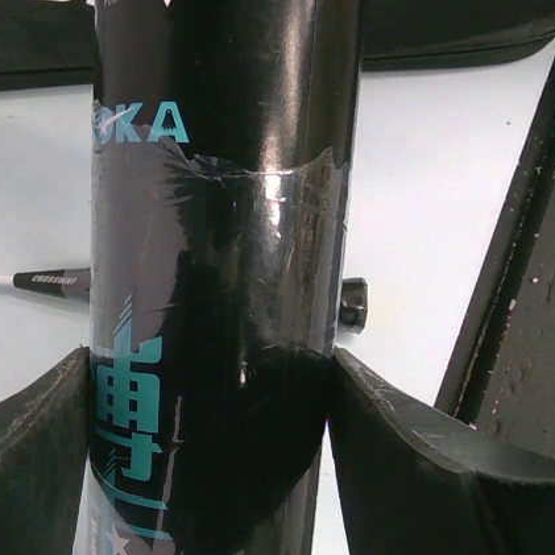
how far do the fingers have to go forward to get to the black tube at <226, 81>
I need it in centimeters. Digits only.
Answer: 1.6
